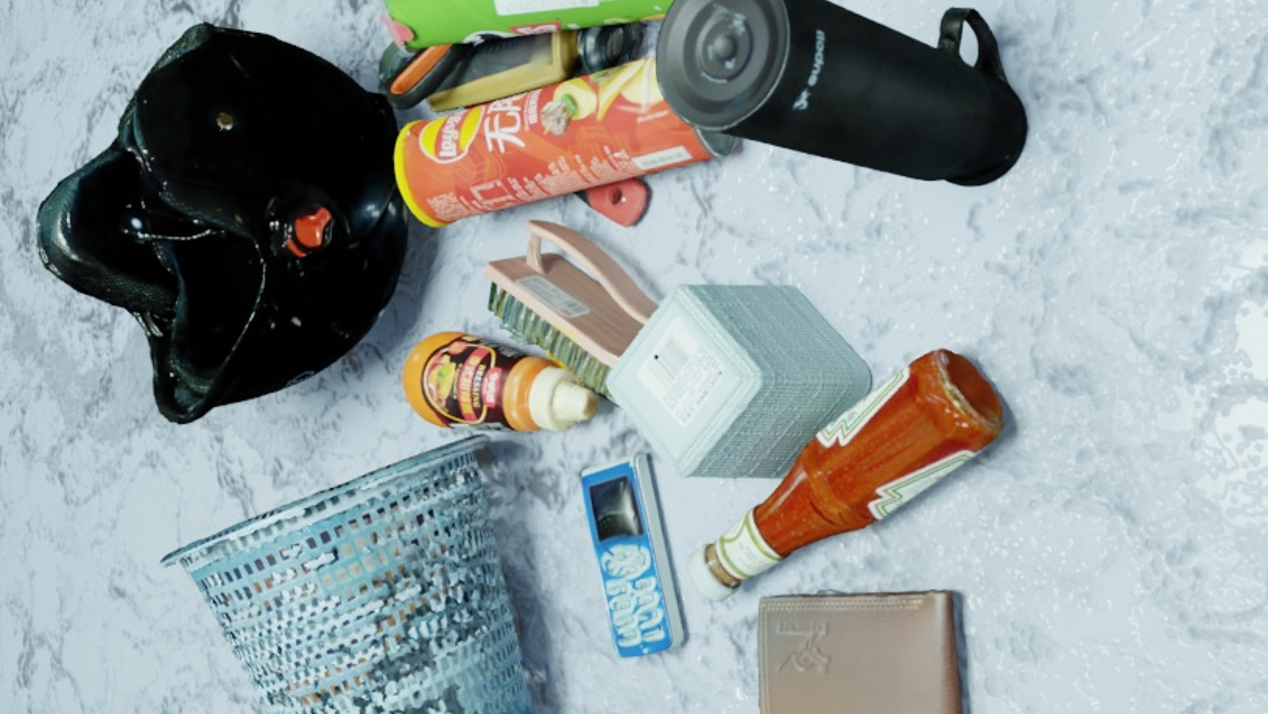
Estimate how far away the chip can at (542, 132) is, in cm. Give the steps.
Edge pixels: (410, 212), (723, 134)
Physical size across the line of sight ≈ 20.1 cm
Apparent size = sqrt((723 - 410)^2 + (212 - 134)^2) = 323 px
Focal length ≈ 1430 px
Depth = focal length * physical size / apparent size = 1430 * 20.1 / 323 = 89.0 cm
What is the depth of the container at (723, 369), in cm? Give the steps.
Edge pixels: (656, 452), (811, 301)
Physical size across the line of sight ≈ 12.1 cm
Apparent size = sqrt((811 - 656)^2 + (452 - 301)^2) = 216 px
Depth = focal length * physical size / apparent size = 1430 * 12.1 / 216 = 80.1 cm
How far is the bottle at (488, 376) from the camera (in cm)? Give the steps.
Edge pixels: (402, 387), (599, 397)
Physical size across the line of sight ≈ 13.0 cm
Apparent size = sqrt((599 - 402)^2 + (397 - 387)^2) = 197 px
Depth = focal length * physical size / apparent size = 1430 * 13.0 / 197 = 94.4 cm
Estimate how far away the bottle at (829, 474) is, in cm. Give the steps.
Edge pixels: (700, 590), (986, 377)
Physical size across the line of sight ≈ 19.8 cm
Apparent size = sqrt((986 - 700)^2 + (590 - 377)^2) = 357 px
Depth = focal length * physical size / apparent size = 1430 * 19.8 / 357 = 79.3 cm
